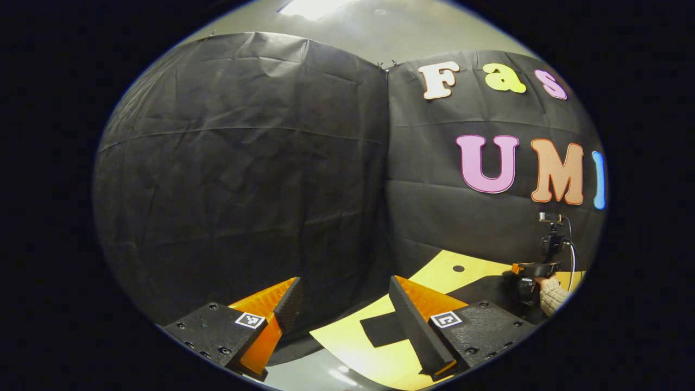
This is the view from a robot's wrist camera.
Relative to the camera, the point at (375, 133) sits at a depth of 895 millimetres.
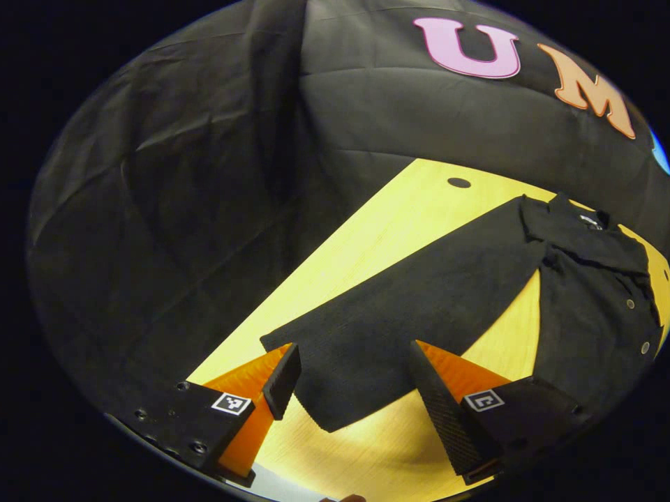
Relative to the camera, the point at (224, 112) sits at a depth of 376 millimetres.
